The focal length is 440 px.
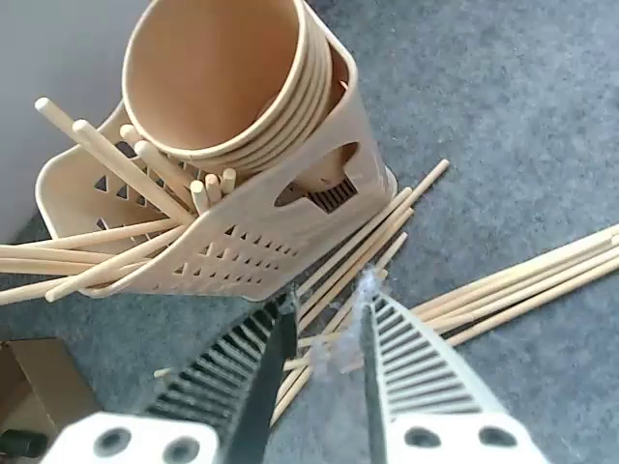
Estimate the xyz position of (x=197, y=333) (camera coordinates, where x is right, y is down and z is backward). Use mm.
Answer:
(-86, 78, -336)

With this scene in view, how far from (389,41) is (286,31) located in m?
0.182

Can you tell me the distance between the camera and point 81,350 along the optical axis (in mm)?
364

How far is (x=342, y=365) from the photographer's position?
11.71 inches

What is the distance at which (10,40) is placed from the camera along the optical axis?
1.009 ft

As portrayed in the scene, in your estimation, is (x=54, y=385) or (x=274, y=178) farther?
(x=54, y=385)

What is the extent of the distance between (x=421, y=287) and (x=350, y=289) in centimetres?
4.8

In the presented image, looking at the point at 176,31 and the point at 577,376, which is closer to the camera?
the point at 176,31

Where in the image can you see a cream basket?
[242, 246]

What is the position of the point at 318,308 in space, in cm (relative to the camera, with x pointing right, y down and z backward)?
(0.6, 5.4, -30.8)

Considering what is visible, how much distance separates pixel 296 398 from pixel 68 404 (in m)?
0.175

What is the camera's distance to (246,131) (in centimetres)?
14.2

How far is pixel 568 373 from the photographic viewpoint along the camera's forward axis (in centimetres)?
26.0

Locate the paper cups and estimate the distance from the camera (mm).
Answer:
(214, 88), 199 mm

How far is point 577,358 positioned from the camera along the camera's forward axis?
0.260 m

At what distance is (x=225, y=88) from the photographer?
20.4 cm

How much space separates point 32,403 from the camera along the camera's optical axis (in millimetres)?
367

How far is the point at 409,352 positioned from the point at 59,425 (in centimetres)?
31.0

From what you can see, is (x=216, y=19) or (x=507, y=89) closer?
(x=216, y=19)
